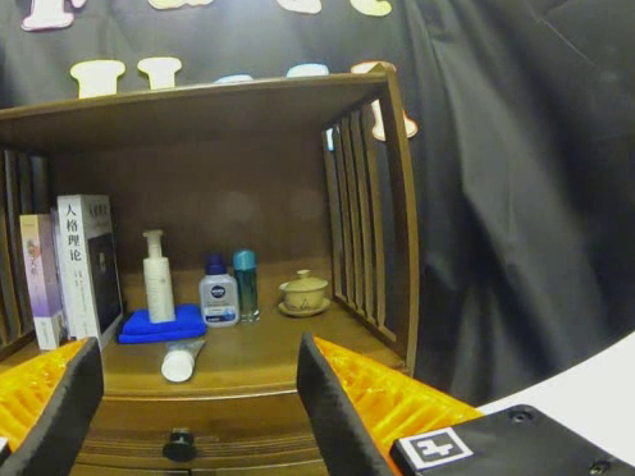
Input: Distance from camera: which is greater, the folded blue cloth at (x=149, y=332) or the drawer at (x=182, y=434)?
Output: folded blue cloth
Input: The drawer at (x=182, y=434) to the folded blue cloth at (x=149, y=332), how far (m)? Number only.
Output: 0.217
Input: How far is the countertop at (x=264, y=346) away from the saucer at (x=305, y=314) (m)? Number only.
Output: 0.132
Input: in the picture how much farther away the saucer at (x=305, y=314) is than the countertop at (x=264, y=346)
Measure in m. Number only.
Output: 0.118
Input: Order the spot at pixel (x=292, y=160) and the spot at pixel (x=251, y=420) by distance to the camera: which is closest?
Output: spot at pixel (x=251, y=420)
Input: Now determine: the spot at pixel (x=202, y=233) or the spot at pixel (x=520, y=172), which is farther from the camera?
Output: spot at pixel (x=520, y=172)
